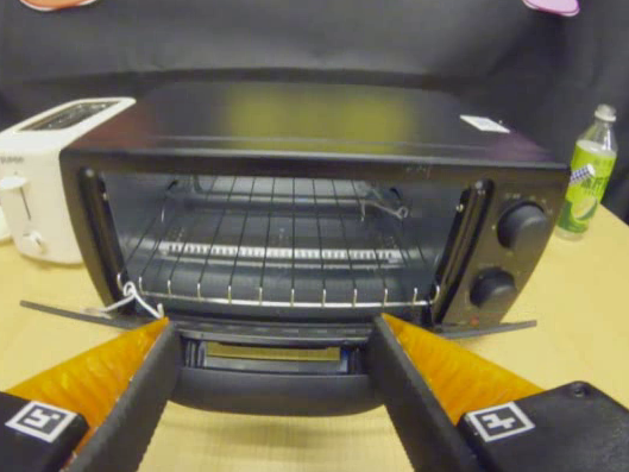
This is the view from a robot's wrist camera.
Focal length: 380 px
What distance is the spot at (203, 106) from the camera at in millimeters?
Answer:
280 mm
Compared to the spot at (151, 304), how much farther from the lens is the toaster oven at (306, 218) in millimeters?
Answer:
116 mm
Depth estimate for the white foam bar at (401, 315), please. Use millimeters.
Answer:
not in view
